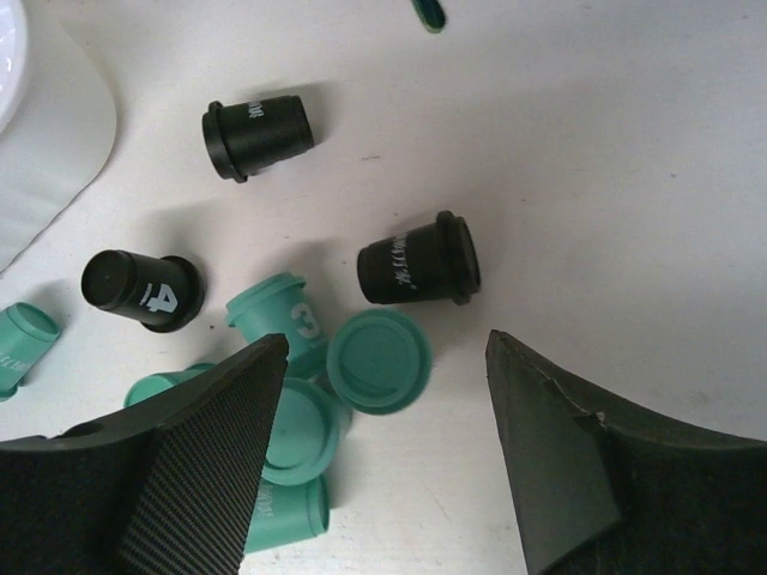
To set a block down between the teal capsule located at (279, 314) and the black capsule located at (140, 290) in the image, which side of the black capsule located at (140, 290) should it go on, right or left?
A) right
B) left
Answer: A) right
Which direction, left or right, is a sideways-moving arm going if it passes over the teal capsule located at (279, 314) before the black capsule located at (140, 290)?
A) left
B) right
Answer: A) left
